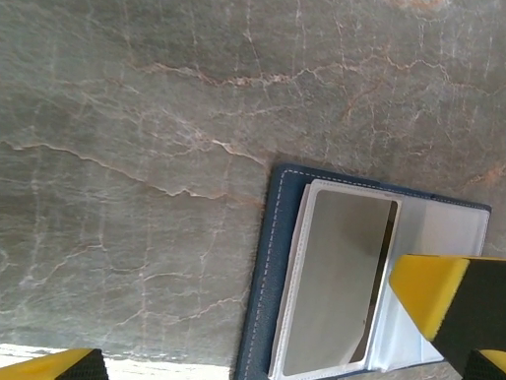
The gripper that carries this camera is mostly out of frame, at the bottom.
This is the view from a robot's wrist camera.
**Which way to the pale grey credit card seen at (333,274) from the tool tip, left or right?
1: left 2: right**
2

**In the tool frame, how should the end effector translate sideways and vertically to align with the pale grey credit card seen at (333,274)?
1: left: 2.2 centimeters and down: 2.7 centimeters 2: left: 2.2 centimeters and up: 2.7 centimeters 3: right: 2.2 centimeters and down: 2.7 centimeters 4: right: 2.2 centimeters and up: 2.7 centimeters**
3

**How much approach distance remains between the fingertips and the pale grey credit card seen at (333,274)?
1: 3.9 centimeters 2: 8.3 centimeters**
2

